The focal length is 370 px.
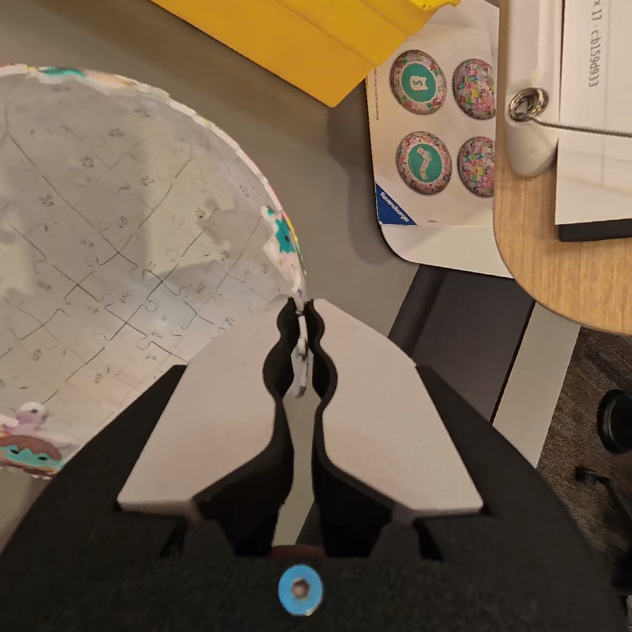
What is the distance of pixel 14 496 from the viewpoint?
0.165 metres

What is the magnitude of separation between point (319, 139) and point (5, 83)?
0.184 meters

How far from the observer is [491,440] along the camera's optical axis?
7.5cm

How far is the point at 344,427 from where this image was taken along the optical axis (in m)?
0.077

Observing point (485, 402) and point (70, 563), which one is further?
point (485, 402)

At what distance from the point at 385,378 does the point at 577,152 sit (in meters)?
0.113

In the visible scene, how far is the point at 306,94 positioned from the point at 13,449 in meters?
0.251

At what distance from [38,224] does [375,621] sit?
15.4 centimetres

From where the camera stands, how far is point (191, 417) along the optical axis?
7.7cm

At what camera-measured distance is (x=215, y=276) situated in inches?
6.93

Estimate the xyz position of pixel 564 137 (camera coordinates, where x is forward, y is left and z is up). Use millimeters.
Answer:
(138, -88, 63)

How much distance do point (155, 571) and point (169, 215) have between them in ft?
0.453

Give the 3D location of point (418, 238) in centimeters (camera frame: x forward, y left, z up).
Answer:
(27.3, -7.4, 5.5)

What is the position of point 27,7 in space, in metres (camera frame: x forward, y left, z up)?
(0.187, 0.143, 0.152)

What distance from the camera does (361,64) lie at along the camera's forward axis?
0.694 ft

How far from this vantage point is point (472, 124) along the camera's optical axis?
290 millimetres

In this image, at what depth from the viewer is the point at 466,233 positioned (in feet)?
0.960

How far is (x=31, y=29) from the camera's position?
187mm

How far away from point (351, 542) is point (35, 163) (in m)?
0.238
